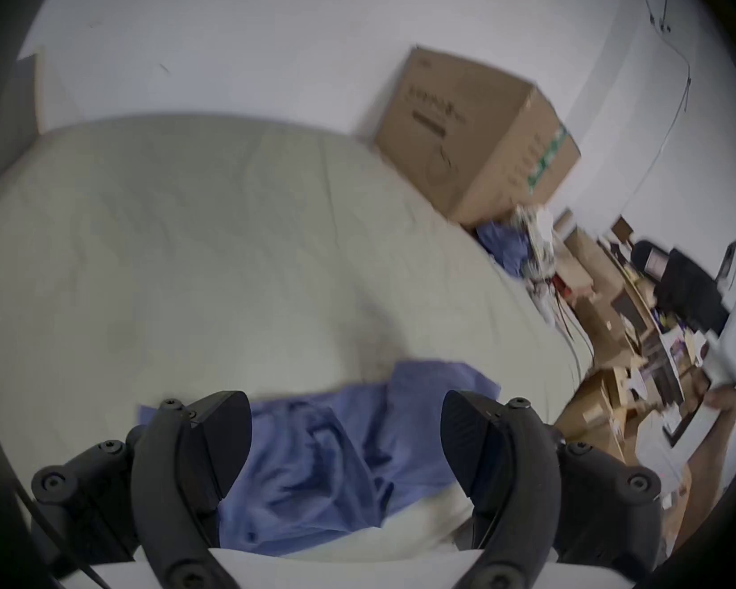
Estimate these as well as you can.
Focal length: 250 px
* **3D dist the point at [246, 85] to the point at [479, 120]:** 31.7 inches
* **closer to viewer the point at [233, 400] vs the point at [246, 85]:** the point at [233, 400]
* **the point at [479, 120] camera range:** 22.9 inches
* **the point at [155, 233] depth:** 11.1 inches
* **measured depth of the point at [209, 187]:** 15.3 inches
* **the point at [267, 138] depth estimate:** 24.5 inches
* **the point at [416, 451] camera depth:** 9.3 inches
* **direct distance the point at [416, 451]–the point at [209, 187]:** 21.0 inches
